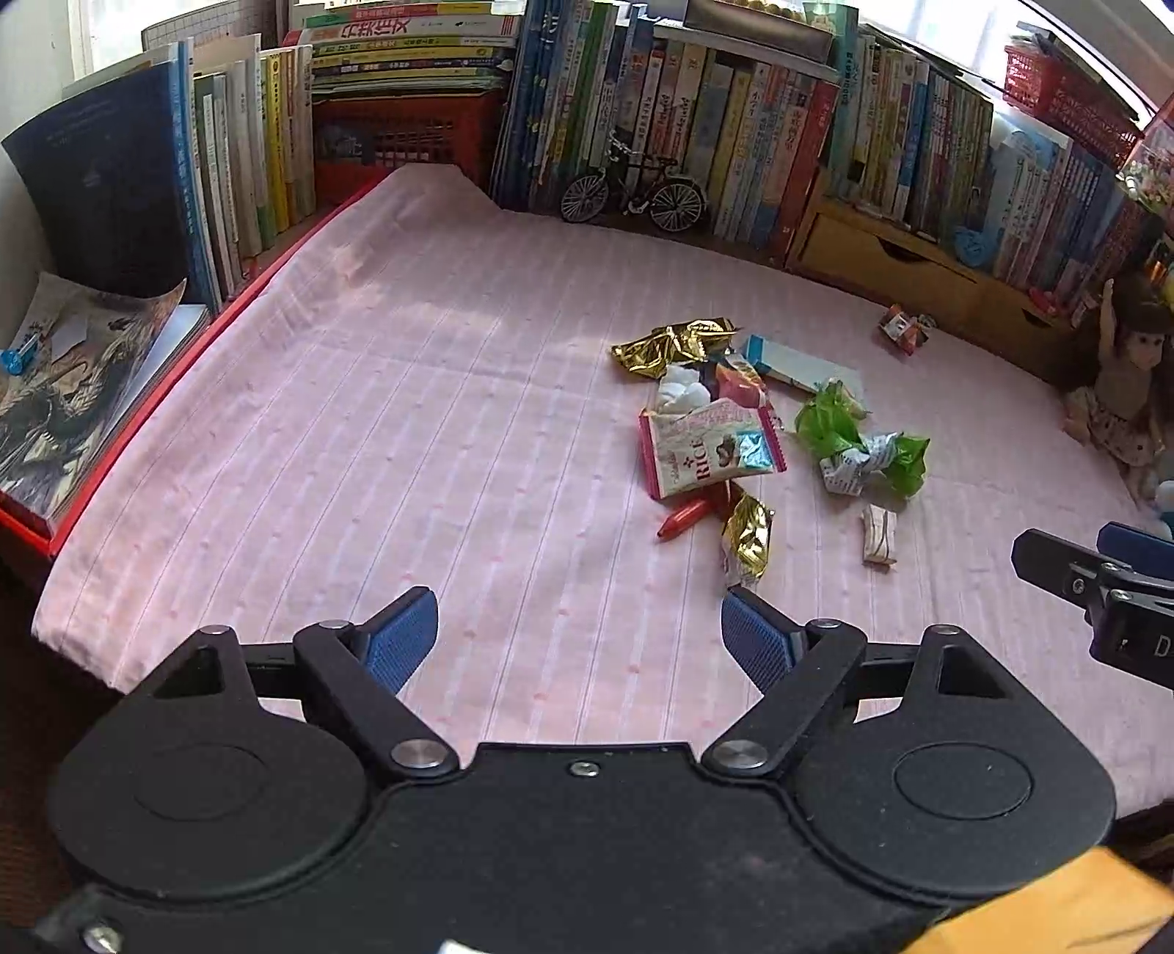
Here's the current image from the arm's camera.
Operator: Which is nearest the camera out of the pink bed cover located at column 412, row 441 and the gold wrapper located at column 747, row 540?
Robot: gold wrapper
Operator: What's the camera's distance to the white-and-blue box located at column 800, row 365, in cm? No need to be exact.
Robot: 47
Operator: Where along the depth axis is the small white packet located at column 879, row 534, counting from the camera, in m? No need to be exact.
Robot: 0.35
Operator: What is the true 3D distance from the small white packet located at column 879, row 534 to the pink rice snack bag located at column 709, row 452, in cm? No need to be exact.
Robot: 14
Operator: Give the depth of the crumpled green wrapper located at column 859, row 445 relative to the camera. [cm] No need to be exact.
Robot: 37
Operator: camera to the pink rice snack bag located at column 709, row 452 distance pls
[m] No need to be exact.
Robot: 0.34
